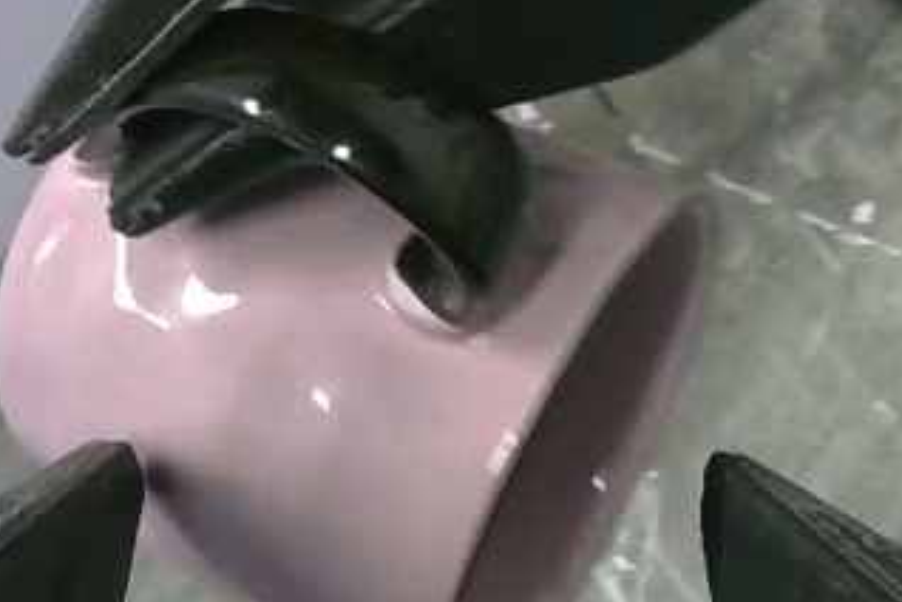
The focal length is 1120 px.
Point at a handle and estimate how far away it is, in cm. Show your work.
Pixel: (307, 83)
Opposite edges: (188, 45), (517, 239)
Size in pixels = √((517 − 188)² + (239 − 45)²) = 382 px
Physical size ≈ 4.1 cm
Depth = focal length × physical size ÷ size in pixels = 1120 × 4.1 ÷ 382 = 12.0 cm
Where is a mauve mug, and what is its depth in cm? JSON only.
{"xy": [384, 373], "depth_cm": 13.2}
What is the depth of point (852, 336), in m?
0.36
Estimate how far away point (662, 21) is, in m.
0.11
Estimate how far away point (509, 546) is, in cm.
18.2
